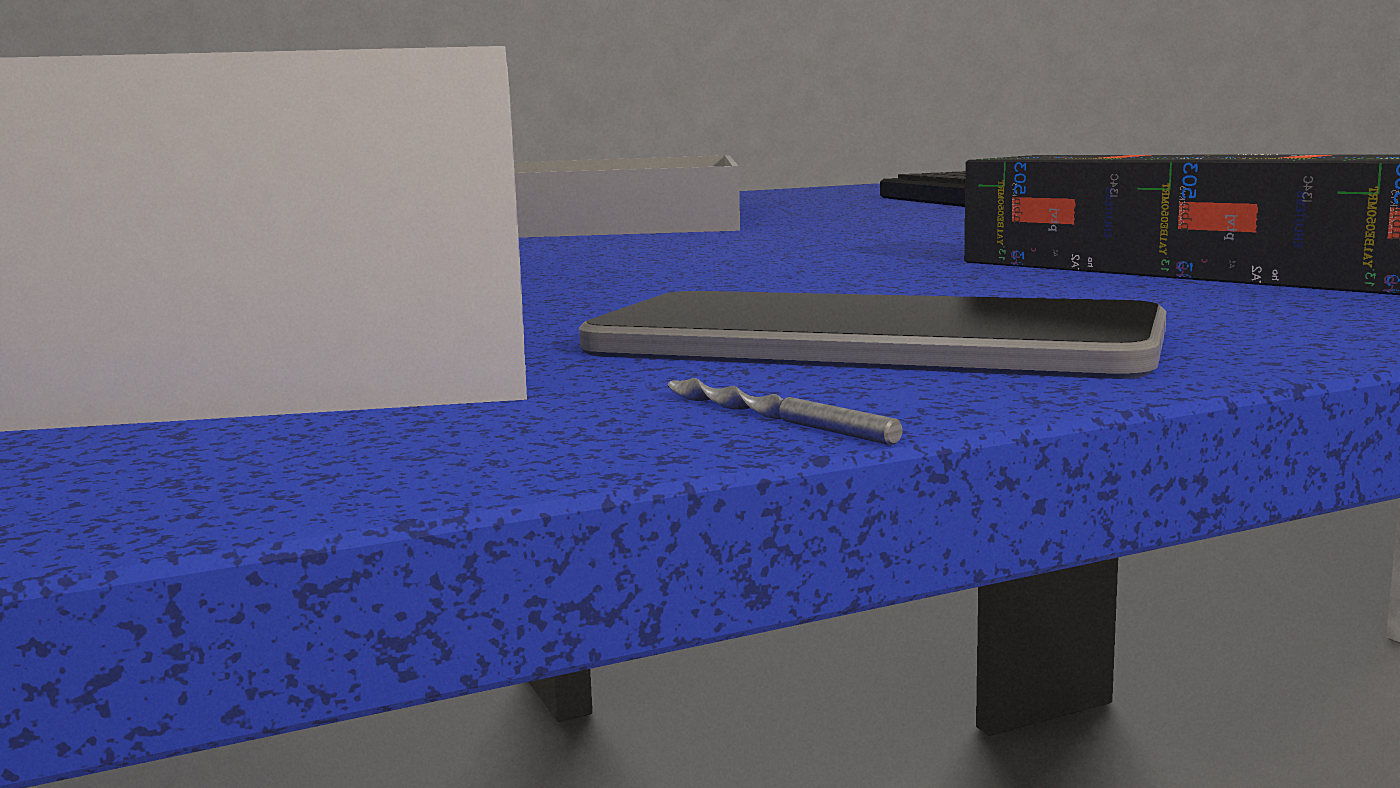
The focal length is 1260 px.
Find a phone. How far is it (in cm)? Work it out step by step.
Location: (889, 332)
Edges: (582, 324), (1162, 340)
Apparent size = √((1162 - 582)² + (340 - 324)²) = 580 px
Real size ≈ 14.1 cm
Depth = focal length × real size / apparent size = 1260 × 14.1 / 580 = 30.6 cm
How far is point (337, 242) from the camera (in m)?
0.264
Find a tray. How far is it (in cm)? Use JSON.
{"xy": [627, 196], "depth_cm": 67.6}
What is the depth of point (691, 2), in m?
3.735
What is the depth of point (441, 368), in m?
0.272
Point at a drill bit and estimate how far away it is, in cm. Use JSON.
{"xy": [796, 411], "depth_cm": 24.3}
